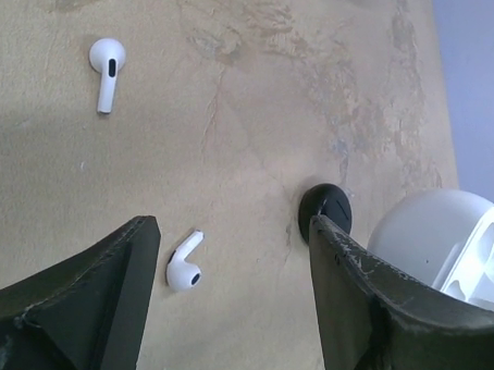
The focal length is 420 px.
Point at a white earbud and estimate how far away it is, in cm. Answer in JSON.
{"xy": [107, 57], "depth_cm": 17.9}
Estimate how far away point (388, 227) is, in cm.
13.9
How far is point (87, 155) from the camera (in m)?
0.181
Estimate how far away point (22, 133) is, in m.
0.161
